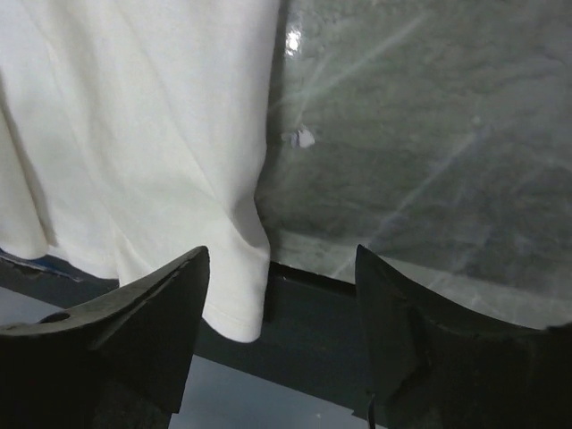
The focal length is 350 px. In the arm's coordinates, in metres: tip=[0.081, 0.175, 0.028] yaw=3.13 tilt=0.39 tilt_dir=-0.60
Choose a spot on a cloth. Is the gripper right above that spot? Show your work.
Cloth: at (134, 116)
Spot straight below the gripper: (294, 230)
Gap right in the image ~ -0.070 m
Gap up in the image ~ 0.047 m
Image right, in the arm's axes = (cos(yaw), sin(yaw)) = (cos(3.13), sin(3.13)) = (-1.000, 0.012)
Image up, in the arm's axes = (-sin(yaw), cos(yaw)) = (-0.012, -1.000)
Move = gap right * image right + gap up * image up = -0.070 * (-1.000, 0.012) + 0.047 * (-0.012, -1.000) = (0.069, -0.048) m
New position = tip + move = (0.081, 0.175) + (0.069, -0.048) = (0.150, 0.127) m
Length of the move = sqrt(0.069**2 + (-0.048)**2) = 0.084 m
Lined up (within 0.02 m)? 0.084 >= 0.02, so no
